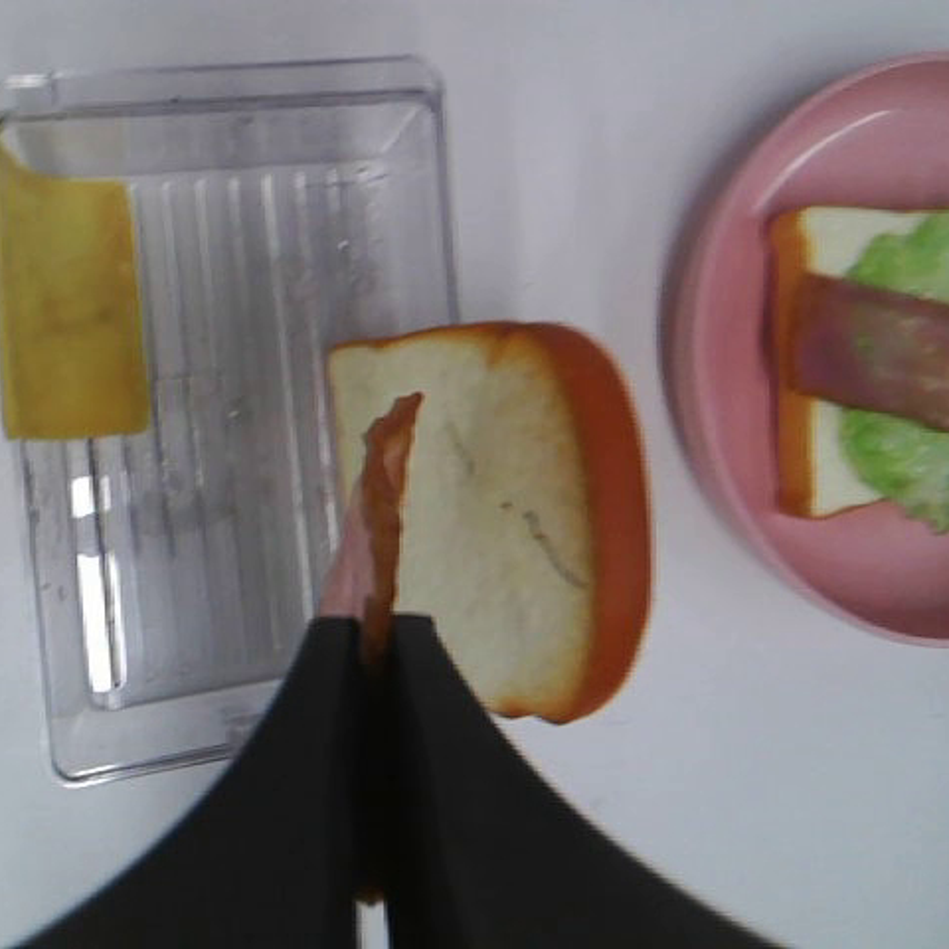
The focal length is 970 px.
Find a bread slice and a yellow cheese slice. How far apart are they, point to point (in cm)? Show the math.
Bread slice: pixel (522, 558), depth ≈ 23.7 cm
Yellow cheese slice: pixel (66, 285), depth ≈ 30.2 cm
Difference in the image plane ≈ 15.1 cm
Depth difference = 30.2 - 23.7 = 6.5 cm
Total distance = sqrt(difference in the image plane^2 + depth difference^2) = sqrt(15.1^2 + 6.5^2) = 16.4 cm
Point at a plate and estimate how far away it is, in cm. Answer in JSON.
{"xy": [902, 133], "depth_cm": 36.9}
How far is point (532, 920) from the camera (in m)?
0.061
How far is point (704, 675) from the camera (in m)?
0.368
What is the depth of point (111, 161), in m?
0.310
